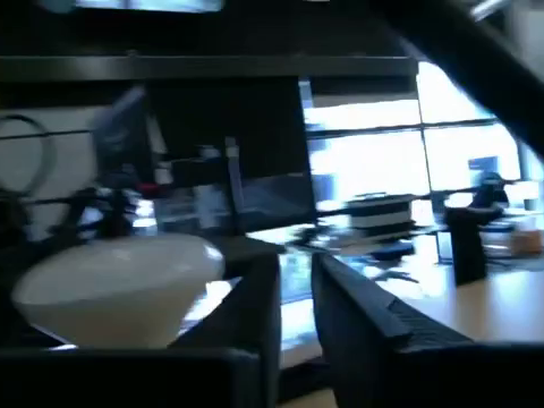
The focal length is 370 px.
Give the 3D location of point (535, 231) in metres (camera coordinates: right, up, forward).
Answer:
(2.703, -0.286, 3.794)

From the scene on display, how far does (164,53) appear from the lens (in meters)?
3.11

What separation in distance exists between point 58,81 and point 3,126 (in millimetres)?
537

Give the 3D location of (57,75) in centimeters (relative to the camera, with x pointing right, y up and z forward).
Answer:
(-166.8, 99.8, 278.7)

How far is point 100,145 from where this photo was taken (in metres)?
1.25

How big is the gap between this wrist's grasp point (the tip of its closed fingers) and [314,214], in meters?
3.58

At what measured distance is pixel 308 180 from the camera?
12.028ft

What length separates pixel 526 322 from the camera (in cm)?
79.6

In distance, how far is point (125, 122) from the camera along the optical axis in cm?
107.4

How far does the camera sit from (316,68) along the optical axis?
366.2 cm

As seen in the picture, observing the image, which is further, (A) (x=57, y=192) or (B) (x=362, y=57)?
(B) (x=362, y=57)

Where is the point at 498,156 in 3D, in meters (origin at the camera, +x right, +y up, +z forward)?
(2.545, 0.530, 4.165)

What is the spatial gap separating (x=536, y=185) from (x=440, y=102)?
135.0 cm

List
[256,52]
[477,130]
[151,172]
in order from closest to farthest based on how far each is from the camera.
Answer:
1. [151,172]
2. [256,52]
3. [477,130]

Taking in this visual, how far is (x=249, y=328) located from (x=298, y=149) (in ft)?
11.90

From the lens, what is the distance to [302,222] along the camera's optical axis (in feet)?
11.90

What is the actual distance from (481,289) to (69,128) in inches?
113.23

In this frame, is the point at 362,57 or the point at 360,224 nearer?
the point at 360,224

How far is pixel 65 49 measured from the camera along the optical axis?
9.240 ft

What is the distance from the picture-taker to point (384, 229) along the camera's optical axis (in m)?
2.24

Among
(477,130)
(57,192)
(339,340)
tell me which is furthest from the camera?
(477,130)

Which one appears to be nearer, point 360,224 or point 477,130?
point 360,224

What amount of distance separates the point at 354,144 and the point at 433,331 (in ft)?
12.84

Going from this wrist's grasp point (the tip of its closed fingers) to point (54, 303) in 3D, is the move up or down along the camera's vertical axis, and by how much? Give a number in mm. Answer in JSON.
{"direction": "down", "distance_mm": 40}

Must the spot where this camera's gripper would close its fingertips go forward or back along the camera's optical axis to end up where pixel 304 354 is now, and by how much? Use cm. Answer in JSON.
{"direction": "forward", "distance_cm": 62.3}

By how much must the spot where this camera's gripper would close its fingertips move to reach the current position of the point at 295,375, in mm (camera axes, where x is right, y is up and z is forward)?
(33, -286, 540)

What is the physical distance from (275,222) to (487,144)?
2.67 m
